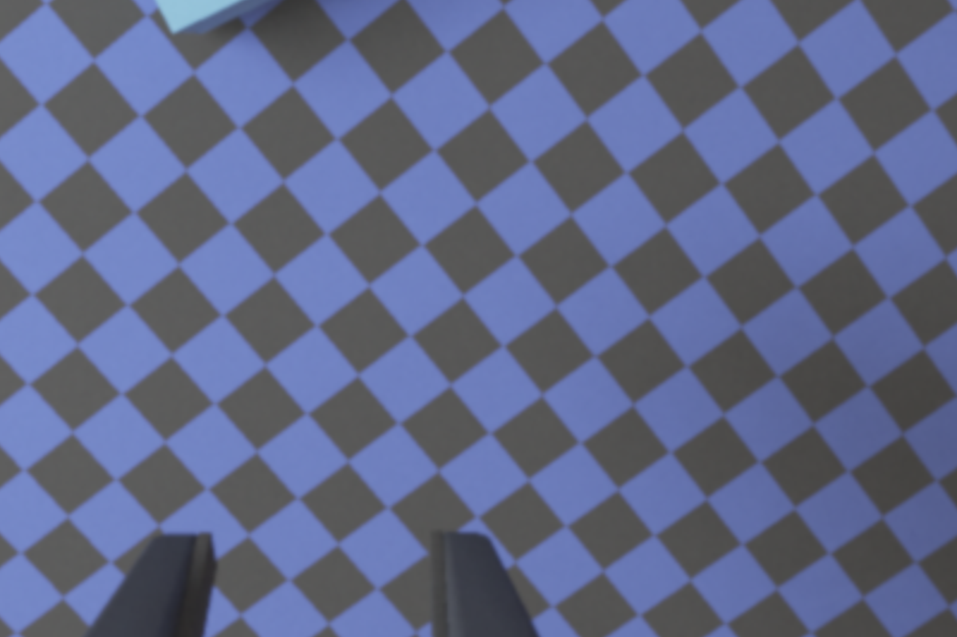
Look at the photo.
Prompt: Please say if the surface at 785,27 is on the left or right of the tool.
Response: right

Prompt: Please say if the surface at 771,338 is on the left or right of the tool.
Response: right

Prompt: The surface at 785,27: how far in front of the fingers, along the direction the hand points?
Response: approximately 6.3 inches

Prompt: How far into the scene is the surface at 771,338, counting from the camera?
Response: approximately 10.3 inches

